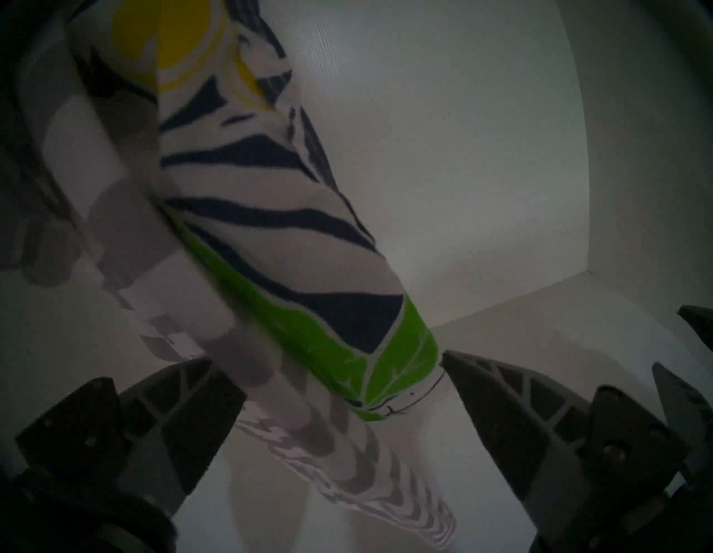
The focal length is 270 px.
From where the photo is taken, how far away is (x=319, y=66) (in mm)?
360

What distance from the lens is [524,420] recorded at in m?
0.065

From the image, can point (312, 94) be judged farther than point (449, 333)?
No

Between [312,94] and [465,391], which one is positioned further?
[312,94]

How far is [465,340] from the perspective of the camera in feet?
1.754

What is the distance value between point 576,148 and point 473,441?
544mm

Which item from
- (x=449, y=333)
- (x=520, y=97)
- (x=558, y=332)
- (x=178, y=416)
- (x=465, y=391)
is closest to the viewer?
(x=178, y=416)

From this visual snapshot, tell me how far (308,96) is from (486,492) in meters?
0.599

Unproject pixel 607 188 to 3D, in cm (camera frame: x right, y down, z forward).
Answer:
(47.4, -16.2, 42.6)

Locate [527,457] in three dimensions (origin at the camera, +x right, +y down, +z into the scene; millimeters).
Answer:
(45, 48, 61)

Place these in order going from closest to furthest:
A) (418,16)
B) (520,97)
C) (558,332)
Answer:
(418,16)
(520,97)
(558,332)

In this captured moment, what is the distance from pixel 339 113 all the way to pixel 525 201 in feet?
1.214

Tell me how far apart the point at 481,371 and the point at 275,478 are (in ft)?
1.576

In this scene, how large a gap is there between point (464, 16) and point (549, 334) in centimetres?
55.9

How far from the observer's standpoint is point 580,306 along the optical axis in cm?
49.0

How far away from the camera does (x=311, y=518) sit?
1.114 feet

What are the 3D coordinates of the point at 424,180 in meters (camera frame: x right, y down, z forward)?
(0.118, -0.160, 0.451)

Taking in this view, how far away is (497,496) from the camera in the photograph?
28.9 cm

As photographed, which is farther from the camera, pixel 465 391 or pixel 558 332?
pixel 558 332

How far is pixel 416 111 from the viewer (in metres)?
0.400

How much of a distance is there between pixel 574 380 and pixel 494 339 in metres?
0.158

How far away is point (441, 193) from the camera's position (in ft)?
1.519

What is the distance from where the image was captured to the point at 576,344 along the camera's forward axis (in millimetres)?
427
